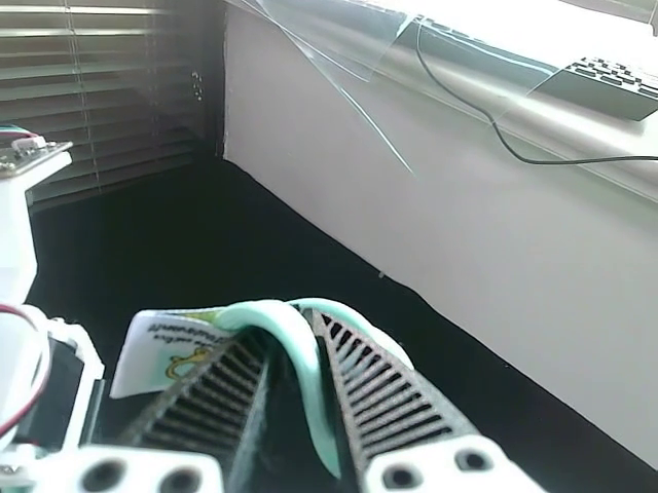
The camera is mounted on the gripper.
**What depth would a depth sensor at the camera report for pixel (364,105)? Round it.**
50 cm

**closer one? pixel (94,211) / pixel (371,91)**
pixel (371,91)

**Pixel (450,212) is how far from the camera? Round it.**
48 cm

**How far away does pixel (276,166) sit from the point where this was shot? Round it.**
67 cm

